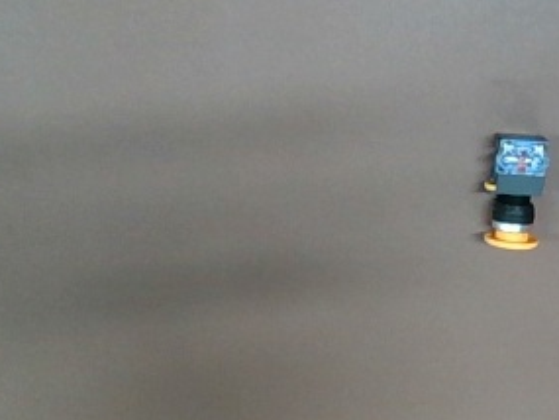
Q: What's the range from the camera to the orange-yellow-capped button at (514, 191)?
A: 500 millimeters.
Q: How far back from the lens is pixel (93, 97)?
A: 556 millimeters.
Q: For this image, determine the depth of pixel (350, 101).
A: 529 millimeters.
Q: Work out how far the orange-yellow-capped button at (514, 191) is from pixel (36, 146).
A: 339 millimeters.
